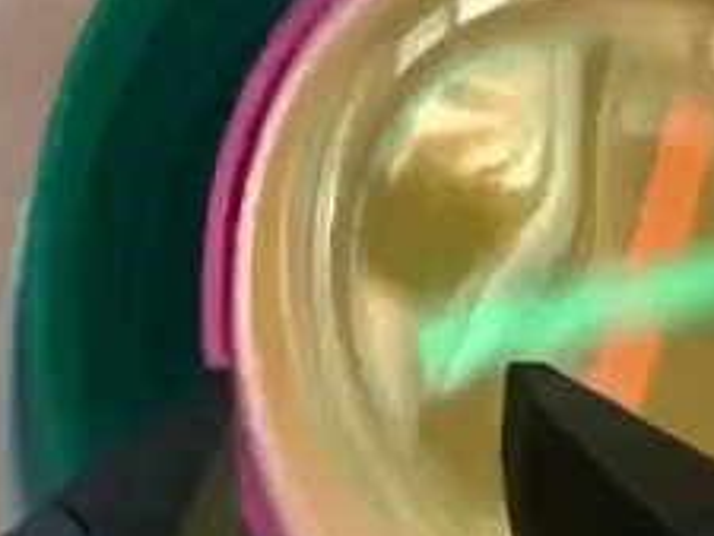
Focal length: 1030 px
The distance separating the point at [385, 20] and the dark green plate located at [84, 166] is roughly 2.6 inches.
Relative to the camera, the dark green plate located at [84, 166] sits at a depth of 6.6 inches.
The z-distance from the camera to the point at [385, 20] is 7.8 inches.
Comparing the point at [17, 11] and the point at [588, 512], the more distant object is the point at [17, 11].
